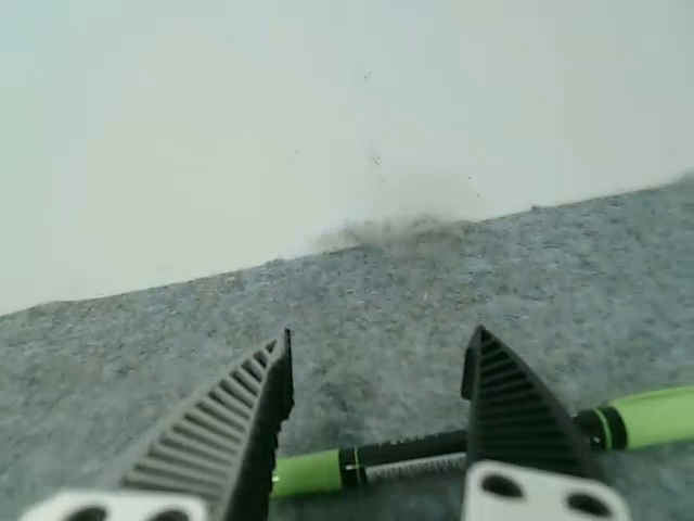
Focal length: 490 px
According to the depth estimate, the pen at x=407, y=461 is 0.12 m from the camera.
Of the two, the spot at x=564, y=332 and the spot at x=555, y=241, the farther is the spot at x=555, y=241.
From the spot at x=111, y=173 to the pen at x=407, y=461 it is 0.15 m.
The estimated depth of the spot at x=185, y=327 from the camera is 0.18 m.
